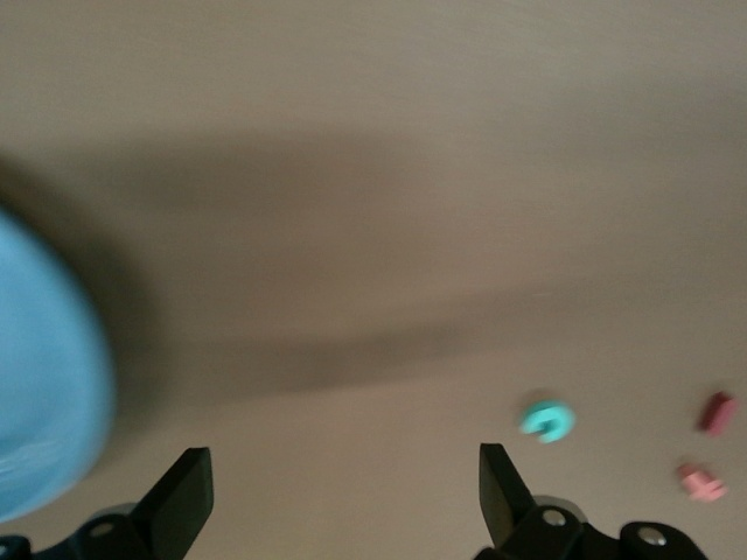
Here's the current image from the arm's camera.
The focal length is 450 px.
What's the left-right separation from the fingertips to the blue plate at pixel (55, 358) (inches)? Just the number. Count left as positive. -> +5.7
In gripper-forward terms, how far away is the blue plate from the tips (inches)? Just the number. -> 2.1
How should the TCP move vertically in its camera image, up or down, to point straight at the blue plate? -> up
